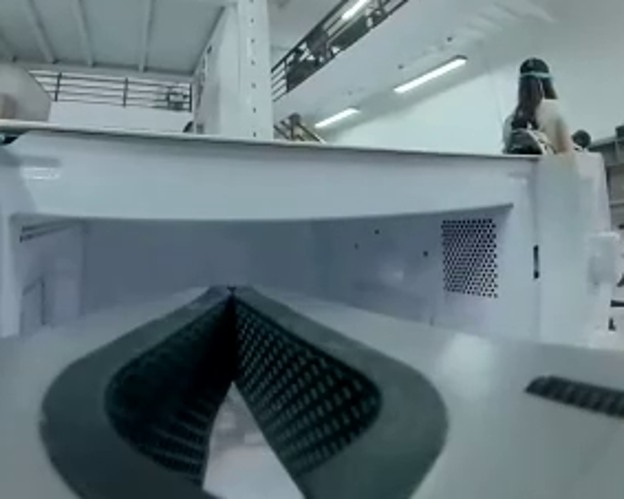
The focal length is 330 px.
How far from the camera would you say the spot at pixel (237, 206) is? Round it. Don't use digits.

twelve centimetres

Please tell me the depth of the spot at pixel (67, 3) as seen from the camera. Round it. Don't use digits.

fifty-four centimetres

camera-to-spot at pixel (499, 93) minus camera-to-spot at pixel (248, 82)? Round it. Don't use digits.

two hundred ninety-five centimetres

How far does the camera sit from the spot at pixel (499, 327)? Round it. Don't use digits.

twenty-five centimetres

